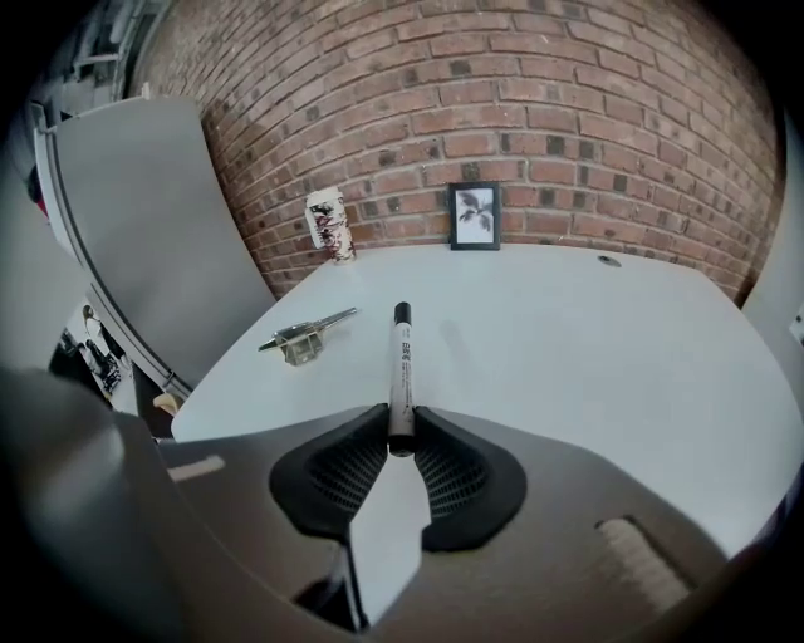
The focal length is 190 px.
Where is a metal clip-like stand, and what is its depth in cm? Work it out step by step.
Position in the image: (307, 335)
Opposite edges: (305, 321), (316, 356)
Size in the image = √((316 - 305)² + (356 - 321)²) = 37 px
Real size ≈ 4.8 cm
Distance = focal length · real size / size in the image = 190 · 4.8 / 37 = 24.6 cm
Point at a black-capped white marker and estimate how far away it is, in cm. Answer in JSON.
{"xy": [400, 366], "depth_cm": 12.7}
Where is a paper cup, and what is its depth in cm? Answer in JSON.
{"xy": [328, 224], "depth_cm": 39.2}
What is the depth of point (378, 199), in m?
0.43
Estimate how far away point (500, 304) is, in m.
0.25
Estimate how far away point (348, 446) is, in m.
0.07
